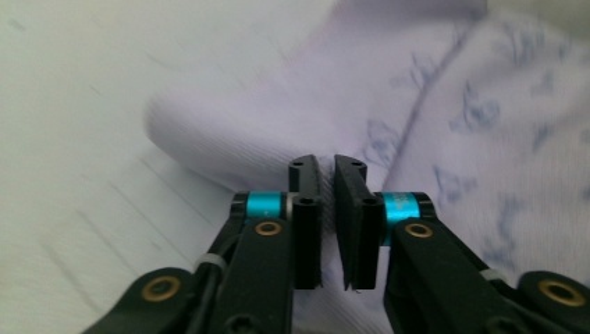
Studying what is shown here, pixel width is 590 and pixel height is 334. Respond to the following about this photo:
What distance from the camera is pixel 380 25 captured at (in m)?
0.208

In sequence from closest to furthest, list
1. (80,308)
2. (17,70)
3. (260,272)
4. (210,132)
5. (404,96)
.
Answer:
(260,272) → (210,132) → (80,308) → (404,96) → (17,70)

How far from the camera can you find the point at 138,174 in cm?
16.6

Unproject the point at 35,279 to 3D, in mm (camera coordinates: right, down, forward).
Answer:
(-120, 52, 138)

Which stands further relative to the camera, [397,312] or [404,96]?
[404,96]

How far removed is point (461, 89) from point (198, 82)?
6.49 inches

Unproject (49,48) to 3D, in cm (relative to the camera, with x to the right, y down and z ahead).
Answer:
(-17.7, -8.6, 21.5)

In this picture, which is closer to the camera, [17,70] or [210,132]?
[210,132]

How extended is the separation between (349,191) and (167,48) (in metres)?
0.197

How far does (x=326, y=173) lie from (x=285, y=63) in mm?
133

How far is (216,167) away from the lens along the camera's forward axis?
115mm

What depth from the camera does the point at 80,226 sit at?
151mm

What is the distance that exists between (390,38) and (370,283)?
0.173m

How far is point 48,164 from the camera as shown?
0.168 m

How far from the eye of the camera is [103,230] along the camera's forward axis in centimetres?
15.0

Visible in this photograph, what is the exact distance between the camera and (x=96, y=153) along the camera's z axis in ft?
0.565

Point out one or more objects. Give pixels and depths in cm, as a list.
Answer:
- cloth [430, 105]: 17.0 cm

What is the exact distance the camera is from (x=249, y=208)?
0.262 feet
